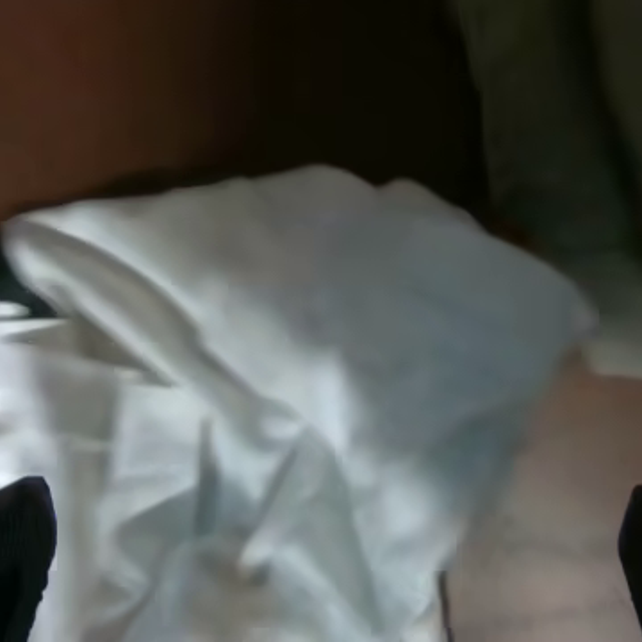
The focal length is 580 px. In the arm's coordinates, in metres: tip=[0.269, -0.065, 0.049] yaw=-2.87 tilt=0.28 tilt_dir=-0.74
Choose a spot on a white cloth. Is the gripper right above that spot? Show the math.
White cloth: at (264, 407)
Where the gripper would land: (363, 434)
Offset right in the picture ≈ -0.026 m
Offset up in the picture ≈ 0.003 m
Picture right, in the arm's axes = (cos(yaw), sin(yaw)) = (cos(-2.87), sin(-2.87)) = (-0.963, -0.268)
Picture up, in the arm's axes = (-sin(yaw), cos(yaw)) = (0.268, -0.963)
Move = offset right · picture right + offset up · picture up = -0.026 · (-0.963, -0.268) + 0.003 · (0.268, -0.963) = (0.026, 0.004) m
Target = tip + move = (0.269, -0.065) + (0.026, 0.004) = (0.295, -0.061) m
Distance to move = √(0.026² + 0.004²) = 0.026 m
Lined up (within 0.02 m)? 0.026 ≥ 0.02, so no
